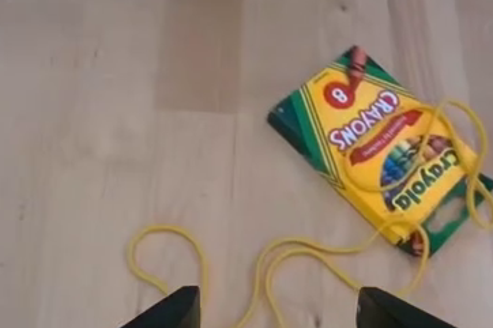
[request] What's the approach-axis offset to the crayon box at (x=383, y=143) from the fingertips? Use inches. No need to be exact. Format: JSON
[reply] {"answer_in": 6}
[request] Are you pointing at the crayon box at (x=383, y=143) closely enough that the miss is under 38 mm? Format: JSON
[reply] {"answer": false}
